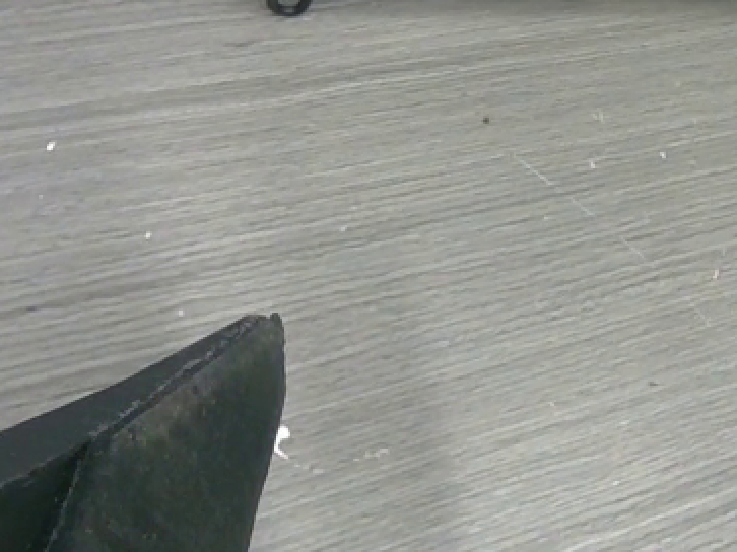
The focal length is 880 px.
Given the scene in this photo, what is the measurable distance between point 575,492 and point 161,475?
24.7cm

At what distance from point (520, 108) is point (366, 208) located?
7.9cm

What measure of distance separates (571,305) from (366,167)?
97 mm

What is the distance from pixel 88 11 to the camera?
0.345m

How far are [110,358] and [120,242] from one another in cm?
4.0

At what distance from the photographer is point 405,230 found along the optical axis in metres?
0.342

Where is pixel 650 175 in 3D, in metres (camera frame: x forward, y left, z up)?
(0.362, -0.121, 0.043)

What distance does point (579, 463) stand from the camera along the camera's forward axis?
13.01 inches

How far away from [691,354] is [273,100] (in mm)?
195

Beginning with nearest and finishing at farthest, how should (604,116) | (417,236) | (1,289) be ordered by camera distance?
(1,289) → (417,236) → (604,116)

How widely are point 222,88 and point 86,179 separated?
58 mm

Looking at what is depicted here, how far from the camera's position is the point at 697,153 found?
36.8cm

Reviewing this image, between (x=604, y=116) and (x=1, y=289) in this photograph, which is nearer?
(x=1, y=289)

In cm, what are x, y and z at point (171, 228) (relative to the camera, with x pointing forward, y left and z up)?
(33.1, 6.7, 1.7)

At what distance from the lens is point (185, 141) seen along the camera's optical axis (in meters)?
0.339

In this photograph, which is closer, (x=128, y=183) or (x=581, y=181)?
(x=128, y=183)

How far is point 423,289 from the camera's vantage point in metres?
0.338

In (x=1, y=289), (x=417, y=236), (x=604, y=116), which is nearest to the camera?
(x=1, y=289)

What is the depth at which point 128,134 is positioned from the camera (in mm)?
337

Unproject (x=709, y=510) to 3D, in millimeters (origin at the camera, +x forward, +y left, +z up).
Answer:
(333, -135, -94)

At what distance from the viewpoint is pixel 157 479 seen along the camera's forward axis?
10.9cm

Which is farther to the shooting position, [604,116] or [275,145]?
[604,116]

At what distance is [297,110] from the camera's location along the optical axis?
348mm
